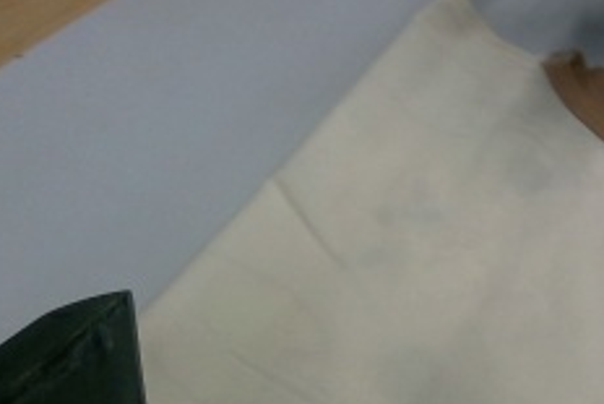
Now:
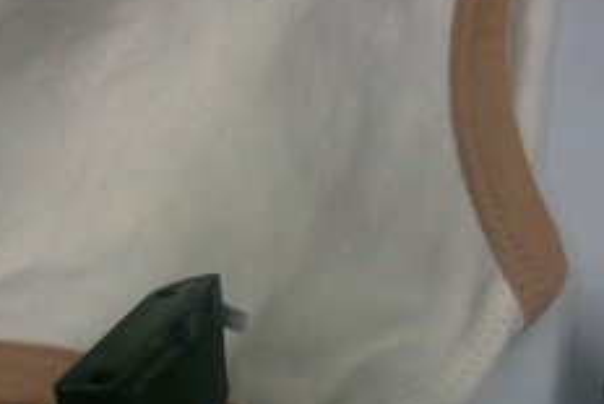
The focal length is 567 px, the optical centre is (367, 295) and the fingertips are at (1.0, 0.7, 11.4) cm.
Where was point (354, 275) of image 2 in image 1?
out of view
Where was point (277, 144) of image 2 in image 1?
out of view
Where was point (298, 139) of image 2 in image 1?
out of view
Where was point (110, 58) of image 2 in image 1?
[515, 323]
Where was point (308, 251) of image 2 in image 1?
out of view
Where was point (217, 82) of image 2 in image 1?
[595, 373]
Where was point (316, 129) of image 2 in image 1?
out of view
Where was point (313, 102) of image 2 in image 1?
out of view
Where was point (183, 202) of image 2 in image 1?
out of view
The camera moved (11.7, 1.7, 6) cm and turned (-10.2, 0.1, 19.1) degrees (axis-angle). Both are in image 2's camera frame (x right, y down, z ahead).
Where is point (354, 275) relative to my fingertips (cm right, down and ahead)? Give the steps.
Match in image 1: out of view, so can't triangulate
Depth: about 11.6 cm
Right of the camera = (x - centre x) * depth / focal length = (354 - 367) * 11.6 / 567 = -0.3 cm
Down from the camera = (y - centre y) * depth / focal length = (275 - 295) * 11.6 / 567 = -0.4 cm
From the fingertips = (right, down, depth) - fingertips = (-0.3, -0.4, 11.6) - (1.0, 0.7, 11.4) = (-1.3, -1.1, 0.2) cm
Between the fingers? maybe
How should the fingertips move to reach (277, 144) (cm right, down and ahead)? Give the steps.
Match in image 1: out of view, so can't triangulate
Depth: about 13.1 cm
Right of the camera = (x - centre x) * depth / focal length = (277 - 367) * 13.1 / 567 = -2.1 cm
Down from the camera = (y - centre y) * depth / focal length = (144 - 295) * 13.1 / 567 = -3.5 cm
From the fingertips = (right, down, depth) - fingertips = (-2.1, -3.5, 13.1) - (1.0, 0.7, 11.4) = (-3.1, -4.2, 1.7) cm
Between the fingers? no
